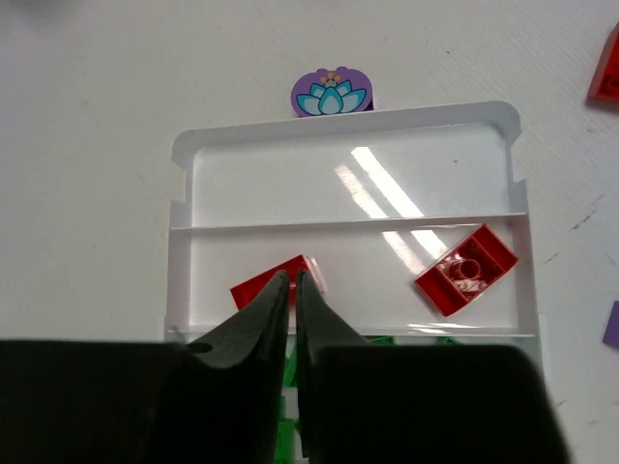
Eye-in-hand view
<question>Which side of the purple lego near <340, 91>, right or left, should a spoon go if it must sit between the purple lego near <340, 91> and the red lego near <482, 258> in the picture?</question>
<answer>right</answer>
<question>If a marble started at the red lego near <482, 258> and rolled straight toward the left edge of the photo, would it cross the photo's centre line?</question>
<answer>yes</answer>
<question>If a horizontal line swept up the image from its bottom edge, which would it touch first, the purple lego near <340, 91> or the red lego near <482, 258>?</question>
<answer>the red lego</answer>
